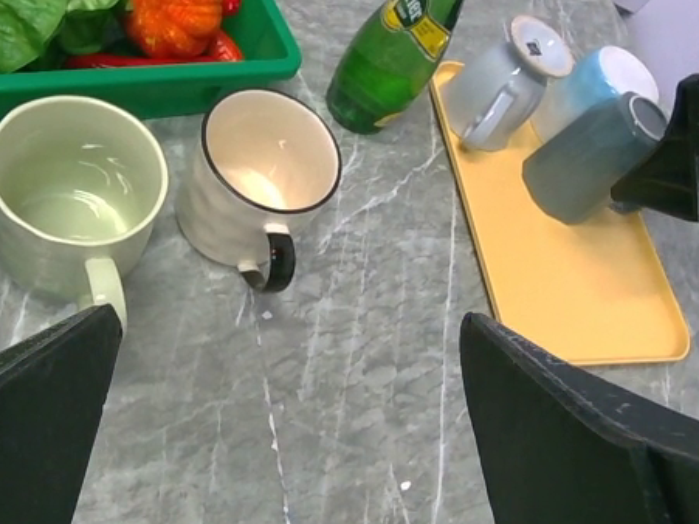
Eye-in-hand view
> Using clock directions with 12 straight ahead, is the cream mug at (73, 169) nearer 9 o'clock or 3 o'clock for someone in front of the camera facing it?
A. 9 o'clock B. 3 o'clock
B
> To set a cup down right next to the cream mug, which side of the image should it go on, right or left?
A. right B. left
B
